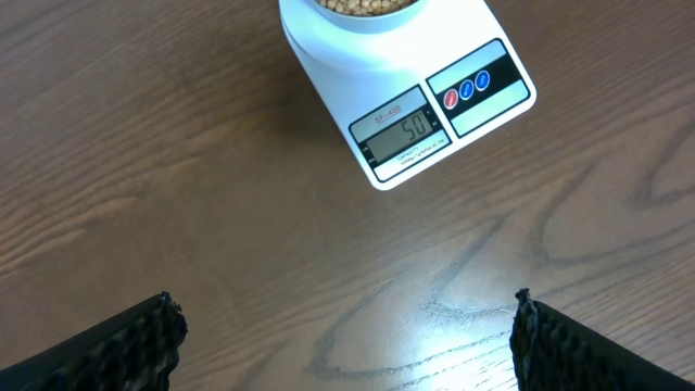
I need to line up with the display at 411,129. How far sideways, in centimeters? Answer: Right 5.0 centimeters.
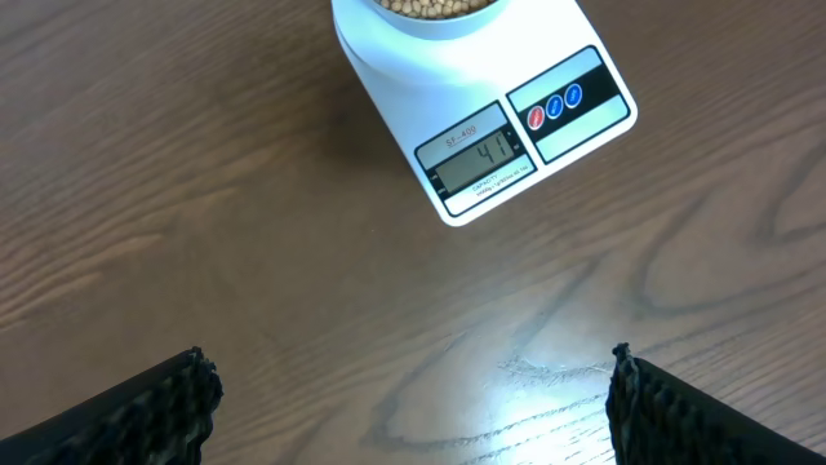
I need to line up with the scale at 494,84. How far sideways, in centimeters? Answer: Right 5.3 centimeters.
